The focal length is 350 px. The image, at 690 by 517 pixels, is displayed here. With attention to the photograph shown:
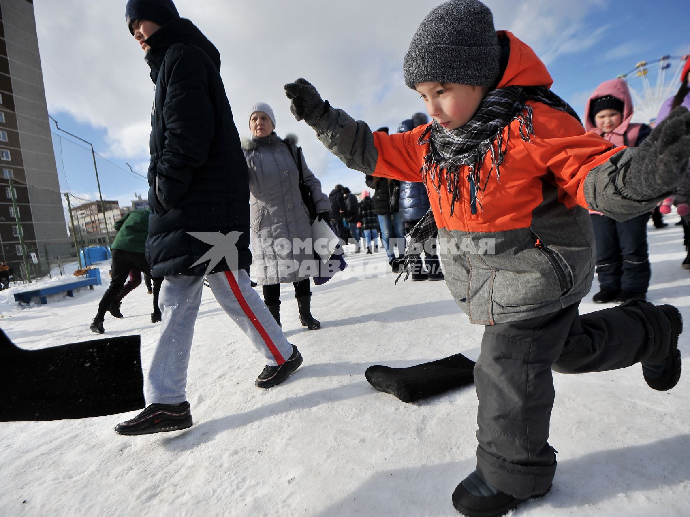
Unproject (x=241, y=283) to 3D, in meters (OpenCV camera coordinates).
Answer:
(-0.57, 0.14, 1.91)

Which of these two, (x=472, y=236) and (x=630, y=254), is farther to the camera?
(x=630, y=254)

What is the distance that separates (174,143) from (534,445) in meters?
1.79

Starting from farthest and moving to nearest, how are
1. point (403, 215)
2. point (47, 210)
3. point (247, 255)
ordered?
1. point (47, 210)
2. point (403, 215)
3. point (247, 255)

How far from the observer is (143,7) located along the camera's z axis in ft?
5.69

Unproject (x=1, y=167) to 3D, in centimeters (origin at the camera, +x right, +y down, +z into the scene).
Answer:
(-1483, -394, 1498)

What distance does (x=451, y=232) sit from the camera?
127 cm

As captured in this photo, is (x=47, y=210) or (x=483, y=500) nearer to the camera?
(x=483, y=500)

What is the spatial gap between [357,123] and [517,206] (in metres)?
0.73

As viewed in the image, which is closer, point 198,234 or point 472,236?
point 472,236

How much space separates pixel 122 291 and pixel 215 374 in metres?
2.66

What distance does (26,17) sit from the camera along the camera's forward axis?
77.2 feet

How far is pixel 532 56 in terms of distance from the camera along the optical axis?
1132mm

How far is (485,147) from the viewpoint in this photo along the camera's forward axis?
110cm

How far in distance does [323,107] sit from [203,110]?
2.13 ft

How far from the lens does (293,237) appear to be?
2845 millimetres

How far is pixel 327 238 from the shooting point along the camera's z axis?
2.97m

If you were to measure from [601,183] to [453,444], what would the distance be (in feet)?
3.39

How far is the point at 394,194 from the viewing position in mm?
4535

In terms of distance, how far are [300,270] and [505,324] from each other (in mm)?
1925

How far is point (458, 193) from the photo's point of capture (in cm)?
118

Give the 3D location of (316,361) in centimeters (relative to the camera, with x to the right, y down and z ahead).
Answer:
(-19, 67, 230)

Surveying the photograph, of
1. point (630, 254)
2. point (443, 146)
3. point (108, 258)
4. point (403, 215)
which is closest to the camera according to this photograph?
point (443, 146)
